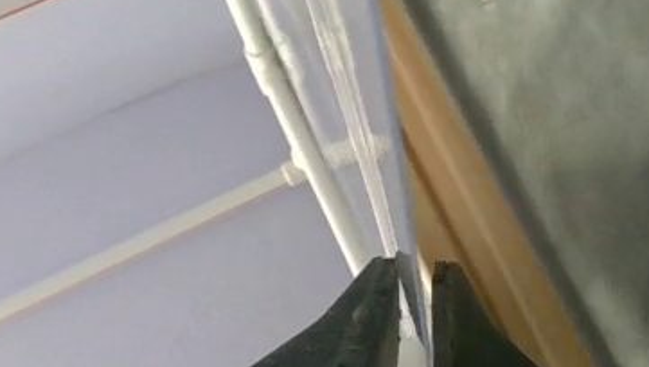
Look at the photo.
1. Need depth of pixel (x=187, y=11) from the camera.
(A) 93.3 cm (B) 47.9 cm
(A) 93.3 cm
2. Compute the norm of the vector from pixel (x=78, y=214) to pixel (x=187, y=11).
(A) 50.8 cm (B) 30.7 cm
(B) 30.7 cm
3. Please compute the straight-line distance between pixel (x=542, y=344) and pixel (x=326, y=335).
(A) 3.1 cm (B) 0.7 cm (C) 1.4 cm (D) 6.6 cm
(D) 6.6 cm
4. Tell me the distance from the camera to pixel (x=542, y=344).
(A) 15.2 cm (B) 30.5 cm
(A) 15.2 cm
5. From this vantage point, how far off is pixel (x=477, y=313)?
(A) 10.9 cm (B) 23.5 cm (C) 5.0 cm (D) 2.3 cm
(A) 10.9 cm
6. Does the camera see pixel (x=527, y=292) at a greater distance than pixel (x=78, y=214)?
(A) Yes (B) No
(B) No
7. Which is the more faraway one, pixel (x=90, y=81) or pixel (x=326, y=335)?
(A) pixel (x=90, y=81) (B) pixel (x=326, y=335)
(A) pixel (x=90, y=81)
8. Measure pixel (x=90, y=81) to pixel (x=477, y=313), straight line.
(A) 94.7 cm (B) 205.7 cm
(A) 94.7 cm
